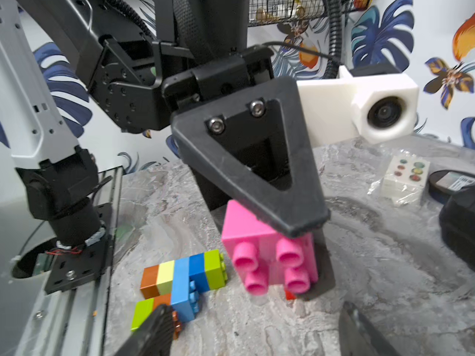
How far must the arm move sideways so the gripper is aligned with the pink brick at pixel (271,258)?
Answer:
About 0.5 cm to the right, I think.
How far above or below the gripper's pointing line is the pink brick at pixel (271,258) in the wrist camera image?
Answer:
You need 2.3 cm up.
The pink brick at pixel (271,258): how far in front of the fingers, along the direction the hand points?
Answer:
About 0.6 cm.
